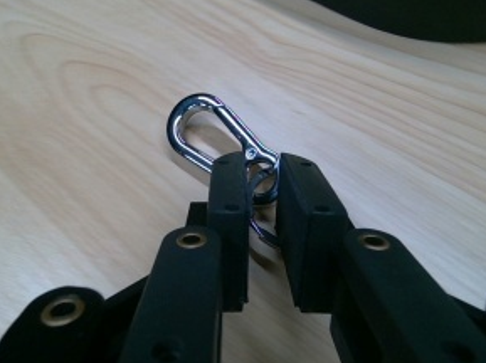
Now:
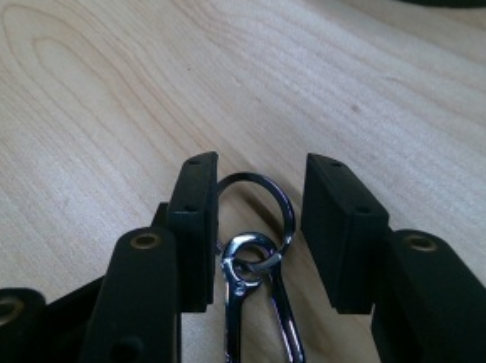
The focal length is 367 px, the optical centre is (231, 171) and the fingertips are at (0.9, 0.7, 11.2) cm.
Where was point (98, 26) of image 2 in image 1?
[155, 73]
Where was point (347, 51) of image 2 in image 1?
[394, 81]
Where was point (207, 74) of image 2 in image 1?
[268, 107]
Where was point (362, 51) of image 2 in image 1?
[408, 80]
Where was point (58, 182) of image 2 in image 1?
[119, 214]
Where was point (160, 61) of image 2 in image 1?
[220, 98]
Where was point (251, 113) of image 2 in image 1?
[316, 136]
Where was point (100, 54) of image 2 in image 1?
[158, 96]
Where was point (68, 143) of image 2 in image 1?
[128, 175]
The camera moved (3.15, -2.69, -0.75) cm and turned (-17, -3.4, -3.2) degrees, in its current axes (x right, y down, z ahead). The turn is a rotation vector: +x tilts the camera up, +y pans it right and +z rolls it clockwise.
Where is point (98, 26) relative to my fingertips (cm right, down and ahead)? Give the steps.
Match in image 1: (155, 73)
Lens distortion: small
Corrected for the turn = (155, 73) rotated by (17, 3.4, 3.2) degrees = (178, -60)
Parallax in y = -60 - 26 = -86 px
Pixels from centre = -60 - 171 = -231 px
Depth = (focal length × move down - pixels from centre × move ahead) / parallax = (367 × (-2.69) - (-231) × (-0.75)) / (-86) = (-987.23 - 173.25) / (-86) = -1160.48 / (-86) = 13.5 cm
Right of the camera = (x - centre x) × depth / focal length = (98 - 231) × 13.5 / 367 = -4.9 cm
Down from the camera = (y - centre y) × depth / focal length = (26 - 171) × 13.5 / 367 = -5.3 cm
Offset = (right, down, depth) - fingertips = (-4.9, -5.3, 13.5) - (0.9, 0.7, 11.2) = (-5.8, -6.0, 2.3) cm
Would closing now pinch that exact spot? no
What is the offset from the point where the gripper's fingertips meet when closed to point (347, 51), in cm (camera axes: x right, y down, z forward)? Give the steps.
Match in image 1: (394, 81)
Lens distortion: small
Corrected for the turn = (394, 81) rotated by (17, 3.4, 3.2) degrees = (453, -41)
Parallax in x = 453 - 347 = 106 px
Pixels from centre = 453 - 231 = 222 px
Depth = (focal length × move right - pixels from centre × move ahead) / parallax = (367 × 3.15 - 222 × (-0.75)) / 106 = (1156.05 - (-166.5)) / 106 = 1322.55 / 106 = 12.5 cm
Right of the camera = (x - centre x) × depth / focal length = (347 - 231) × 12.5 / 367 = 4.0 cm
Down from the camera = (y - centre y) × depth / focal length = (51 - 171) × 12.5 / 367 = -4.1 cm
Offset = (right, down, depth) - fingertips = (4.0, -4.1, 12.5) - (0.9, 0.7, 11.2) = (3.1, -4.8, 1.3) cm
Would closing now pinch that exact spot? no
